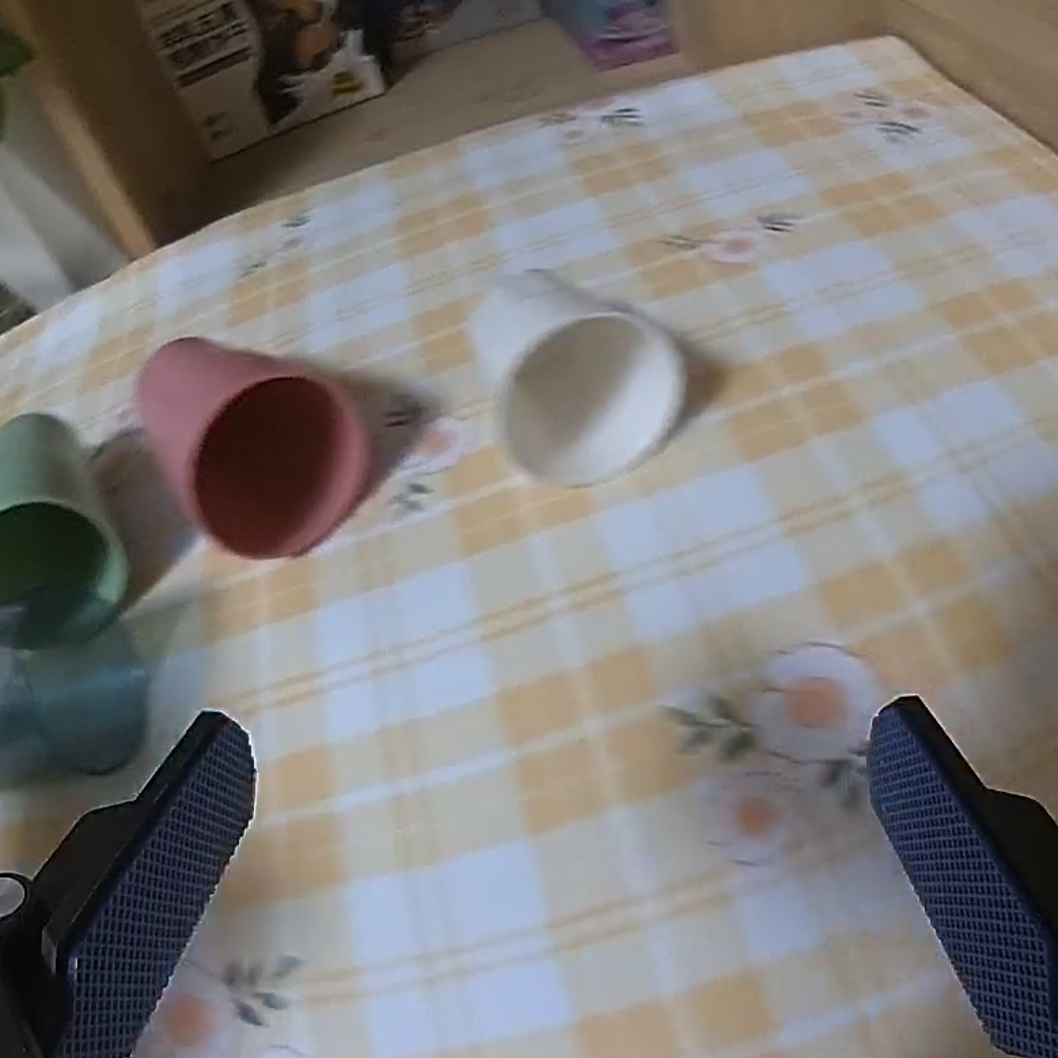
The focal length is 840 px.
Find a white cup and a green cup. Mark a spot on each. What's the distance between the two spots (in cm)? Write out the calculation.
White cup: pixel (592, 387), depth ≈ 29.5 cm
Green cup: pixel (41, 546), depth ≈ 31.8 cm
Difference in the image plane ≈ 24.5 cm
Depth difference = 31.8 - 29.5 = 2.3 cm
Distance = sqrt(difference in the image plane^2 + depth difference^2) = sqrt(24.5^2 + 2.3^2) = 24.6 cm
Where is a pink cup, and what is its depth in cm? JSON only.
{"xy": [261, 448], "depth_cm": 33.2}
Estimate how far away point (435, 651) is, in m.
0.268
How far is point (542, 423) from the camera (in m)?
0.287
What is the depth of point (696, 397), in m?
0.313
